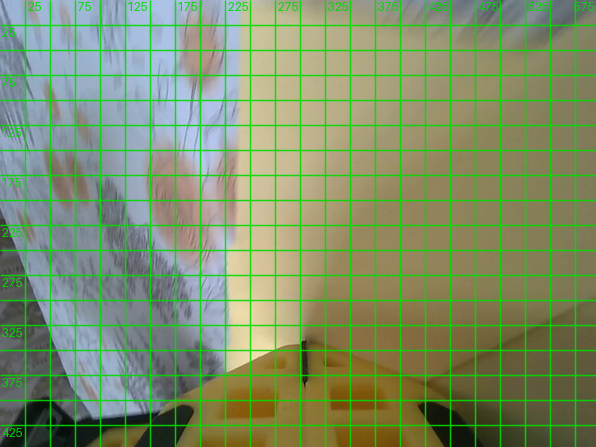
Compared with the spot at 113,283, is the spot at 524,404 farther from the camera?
No.
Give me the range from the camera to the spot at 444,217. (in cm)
About 5.7cm.
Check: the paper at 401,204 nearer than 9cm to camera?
Yes.
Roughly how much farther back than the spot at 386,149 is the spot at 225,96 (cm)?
About 2.5cm.
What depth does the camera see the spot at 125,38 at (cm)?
About 11.1cm.
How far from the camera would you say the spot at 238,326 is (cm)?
About 11.6cm.
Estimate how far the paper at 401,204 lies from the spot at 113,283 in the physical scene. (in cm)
About 19.4cm.
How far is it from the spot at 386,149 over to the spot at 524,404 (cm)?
About 4.6cm.
